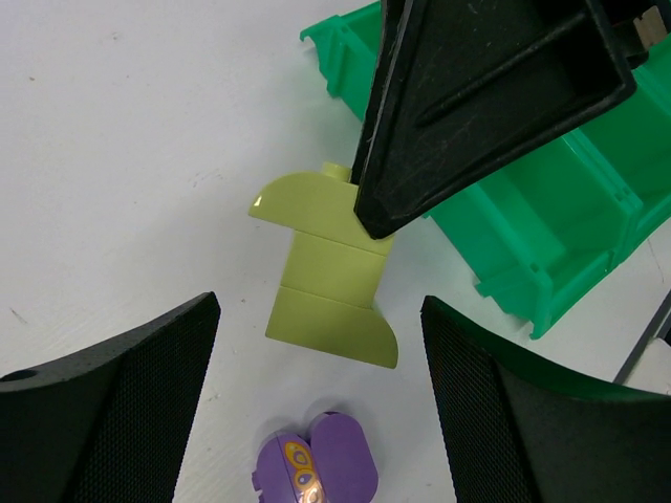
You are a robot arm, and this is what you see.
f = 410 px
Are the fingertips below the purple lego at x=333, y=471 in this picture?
No.
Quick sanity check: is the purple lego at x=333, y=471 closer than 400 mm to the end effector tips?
Yes.
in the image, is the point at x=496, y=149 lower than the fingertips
No.
